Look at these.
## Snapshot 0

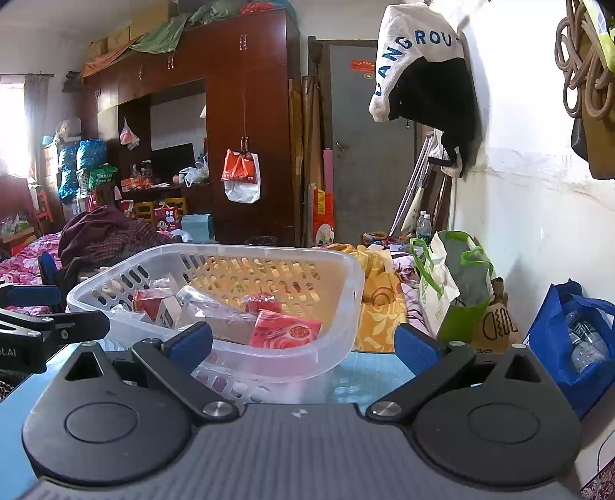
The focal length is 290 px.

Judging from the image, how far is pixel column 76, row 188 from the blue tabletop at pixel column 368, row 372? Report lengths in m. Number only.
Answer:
3.42
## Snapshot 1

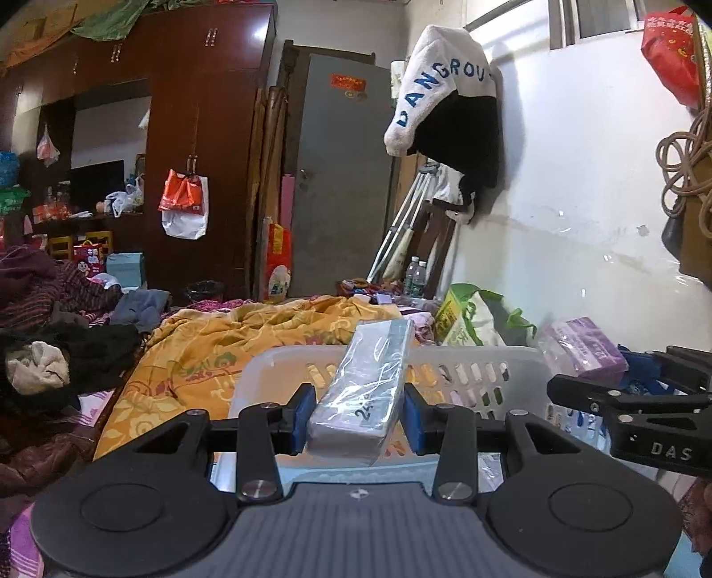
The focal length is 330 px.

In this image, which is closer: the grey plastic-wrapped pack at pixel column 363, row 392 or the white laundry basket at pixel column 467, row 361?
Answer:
grey plastic-wrapped pack
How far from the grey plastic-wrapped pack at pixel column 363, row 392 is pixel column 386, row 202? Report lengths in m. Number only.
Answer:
2.62
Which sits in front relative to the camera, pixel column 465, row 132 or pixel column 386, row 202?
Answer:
pixel column 465, row 132
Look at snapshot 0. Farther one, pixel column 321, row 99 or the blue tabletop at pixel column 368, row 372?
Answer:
pixel column 321, row 99
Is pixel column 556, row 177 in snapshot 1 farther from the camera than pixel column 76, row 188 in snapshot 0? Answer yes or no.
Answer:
no
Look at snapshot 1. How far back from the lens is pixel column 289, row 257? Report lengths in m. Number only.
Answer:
2.47
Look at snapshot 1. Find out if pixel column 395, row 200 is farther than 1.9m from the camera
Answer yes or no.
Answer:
yes
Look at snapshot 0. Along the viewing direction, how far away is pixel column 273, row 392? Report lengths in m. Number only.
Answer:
0.18
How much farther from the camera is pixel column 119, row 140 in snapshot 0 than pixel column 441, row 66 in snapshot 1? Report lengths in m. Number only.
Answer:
1.59
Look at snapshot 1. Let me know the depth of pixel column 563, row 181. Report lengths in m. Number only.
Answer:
0.82
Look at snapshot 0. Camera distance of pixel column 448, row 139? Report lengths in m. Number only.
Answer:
1.03
